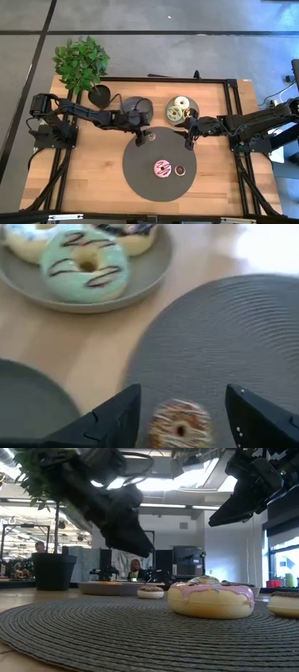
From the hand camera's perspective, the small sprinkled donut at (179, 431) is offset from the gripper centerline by 5.4 cm down.
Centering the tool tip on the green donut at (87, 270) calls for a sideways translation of 8.6 cm to the left.
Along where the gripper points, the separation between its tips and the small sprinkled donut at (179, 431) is 4.3 cm.
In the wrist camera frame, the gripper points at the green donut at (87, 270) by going up.
